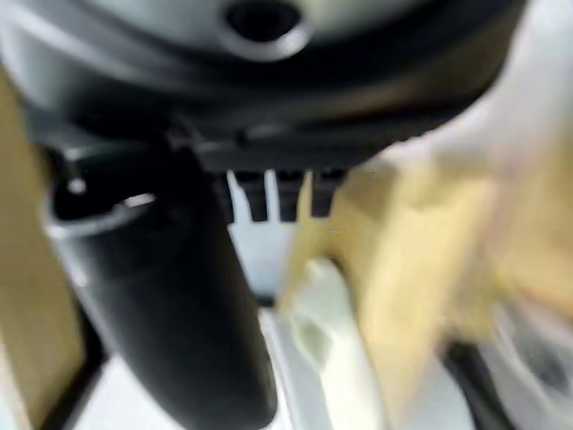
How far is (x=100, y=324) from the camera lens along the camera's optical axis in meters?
0.058

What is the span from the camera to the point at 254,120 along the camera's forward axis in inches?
1.98

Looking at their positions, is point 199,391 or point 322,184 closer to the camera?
point 199,391

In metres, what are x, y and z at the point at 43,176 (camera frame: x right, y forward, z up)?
(-0.200, 0.221, 0.039)

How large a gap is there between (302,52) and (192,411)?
0.281 ft

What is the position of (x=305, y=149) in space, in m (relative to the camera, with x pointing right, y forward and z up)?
(0.005, 0.062, 0.017)

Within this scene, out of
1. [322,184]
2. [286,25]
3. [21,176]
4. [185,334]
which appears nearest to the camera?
[286,25]

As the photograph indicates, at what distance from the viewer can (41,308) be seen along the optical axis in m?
0.238

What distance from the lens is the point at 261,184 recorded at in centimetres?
13.0

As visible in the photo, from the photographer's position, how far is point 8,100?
0.186 meters

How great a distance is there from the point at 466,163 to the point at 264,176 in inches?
8.90

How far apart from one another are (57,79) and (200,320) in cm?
5.1

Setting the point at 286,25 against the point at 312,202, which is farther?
the point at 312,202

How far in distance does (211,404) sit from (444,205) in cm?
23.7

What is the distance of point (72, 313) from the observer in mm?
272

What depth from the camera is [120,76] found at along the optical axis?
0.137 feet

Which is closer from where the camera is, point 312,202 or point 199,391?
point 199,391

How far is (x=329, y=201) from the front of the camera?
0.505 feet

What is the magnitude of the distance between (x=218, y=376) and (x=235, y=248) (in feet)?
0.108

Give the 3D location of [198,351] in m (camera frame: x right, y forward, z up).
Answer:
(-0.021, 0.063, -0.030)

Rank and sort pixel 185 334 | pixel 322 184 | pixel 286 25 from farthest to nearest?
pixel 322 184 → pixel 185 334 → pixel 286 25

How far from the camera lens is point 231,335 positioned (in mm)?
67

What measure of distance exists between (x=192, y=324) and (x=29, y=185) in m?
0.237
